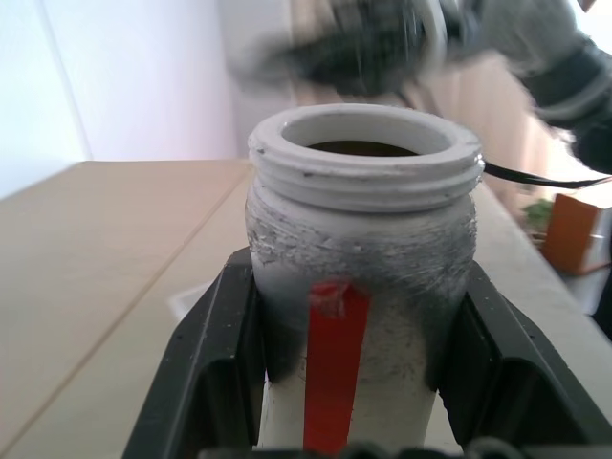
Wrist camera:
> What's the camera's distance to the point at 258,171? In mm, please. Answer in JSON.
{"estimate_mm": 62}
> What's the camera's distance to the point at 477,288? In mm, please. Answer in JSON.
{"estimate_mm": 72}
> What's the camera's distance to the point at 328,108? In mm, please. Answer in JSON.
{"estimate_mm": 75}
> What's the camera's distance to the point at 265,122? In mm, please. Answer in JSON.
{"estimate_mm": 69}
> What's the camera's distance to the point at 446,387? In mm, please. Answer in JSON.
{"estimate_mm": 76}
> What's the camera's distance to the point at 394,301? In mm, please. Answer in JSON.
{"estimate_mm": 60}
